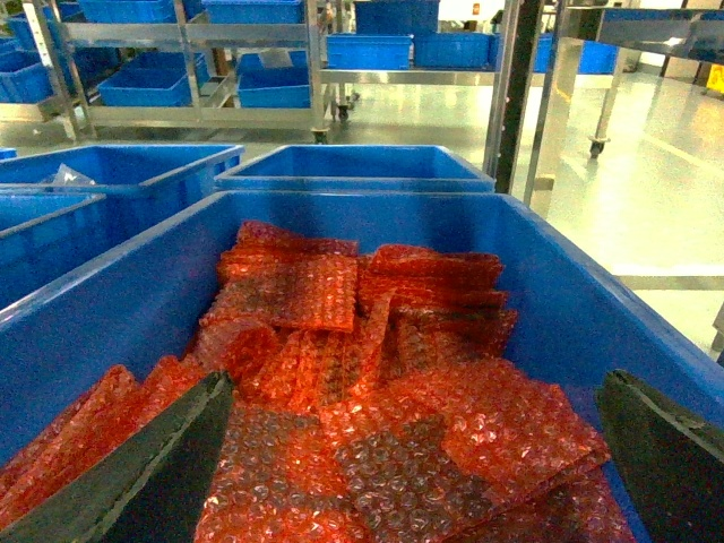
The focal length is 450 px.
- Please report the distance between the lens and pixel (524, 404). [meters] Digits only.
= 0.265
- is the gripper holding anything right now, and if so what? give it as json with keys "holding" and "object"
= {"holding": false, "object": null}
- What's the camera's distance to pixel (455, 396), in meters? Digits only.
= 0.275
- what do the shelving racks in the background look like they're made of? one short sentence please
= they look like they're made of shiny metal.
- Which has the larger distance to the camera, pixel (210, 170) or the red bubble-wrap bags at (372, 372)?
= pixel (210, 170)
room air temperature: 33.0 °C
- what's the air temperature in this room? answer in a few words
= 33.0 °C
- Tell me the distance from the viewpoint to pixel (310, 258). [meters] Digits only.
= 0.492
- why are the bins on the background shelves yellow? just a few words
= they're not yellow, they're blue
